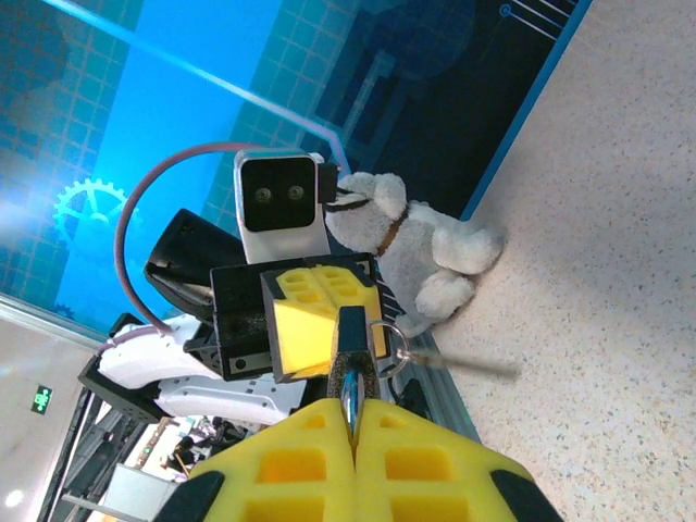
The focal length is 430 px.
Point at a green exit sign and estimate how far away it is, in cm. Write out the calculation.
Location: (41, 397)
Endpoints: (37, 413), (46, 387)
Size in pixels = √((46 − 37)² + (413 − 387)²) = 28 px
True size ≈ 26.8 cm
Depth = focal length × true size / size in pixels = 430 × 26.8 / 28 = 411.6 cm
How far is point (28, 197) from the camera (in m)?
0.72
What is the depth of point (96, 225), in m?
0.74
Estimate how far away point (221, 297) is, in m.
0.23
